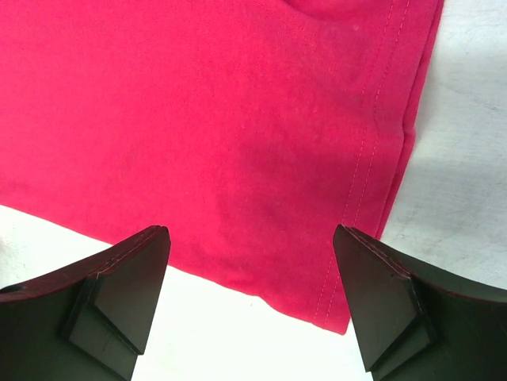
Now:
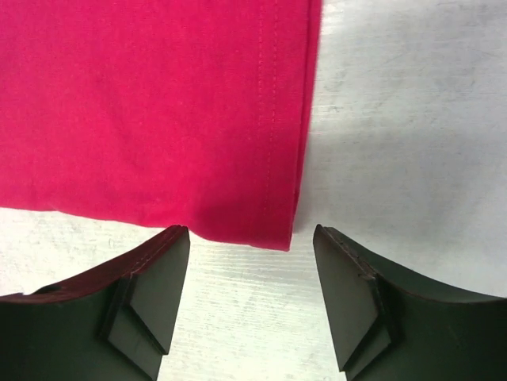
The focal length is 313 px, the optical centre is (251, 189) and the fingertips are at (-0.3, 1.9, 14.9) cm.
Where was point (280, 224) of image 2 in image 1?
[339, 307]
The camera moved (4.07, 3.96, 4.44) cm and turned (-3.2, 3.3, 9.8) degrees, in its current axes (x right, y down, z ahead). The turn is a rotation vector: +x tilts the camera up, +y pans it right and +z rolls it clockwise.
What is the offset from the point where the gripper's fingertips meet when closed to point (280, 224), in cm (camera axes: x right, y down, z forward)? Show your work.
In image 1: (339, 307)
Lens distortion: small
Corrected for the turn = (339, 307) rotated by (3.2, -3.3, -9.8) degrees = (335, 271)
Parallax in x = 335 - 280 = 55 px
Pixels from centre = 335 - 251 = 84 px
Depth = (focal length * move right - pixels from centre * move ahead) / parallax = (313 * 4.07 - 84 * 4.44) / 55 = (1273.91 - 372.96) / 55 = 900.95 / 55 = 16.4 cm
Right of the camera = (x - centre x) * depth / focal length = (280 - 251) * 16.4 / 313 = 1.5 cm
Down from the camera = (y - centre y) * depth / focal length = (224 - 189) * 16.4 / 313 = 1.8 cm
From the fingertips = (right, down, depth) - fingertips = (1.5, 1.8, 16.4) - (-0.3, 1.9, 14.9) = (1.8, -0.1, 1.5) cm
Between the fingers? maybe
